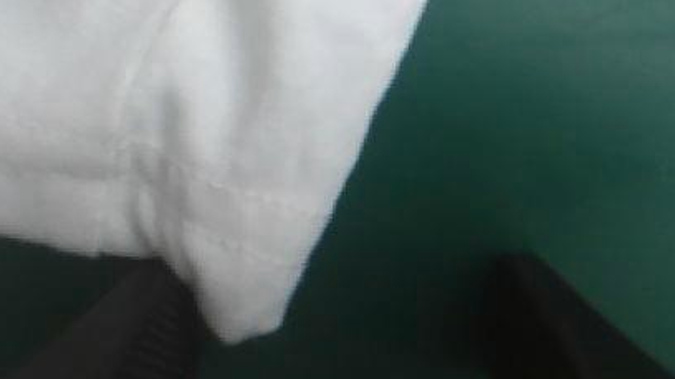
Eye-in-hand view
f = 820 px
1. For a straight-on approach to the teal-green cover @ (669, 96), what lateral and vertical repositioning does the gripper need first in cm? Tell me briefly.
Jog 4.3cm to the right and 3.4cm up.
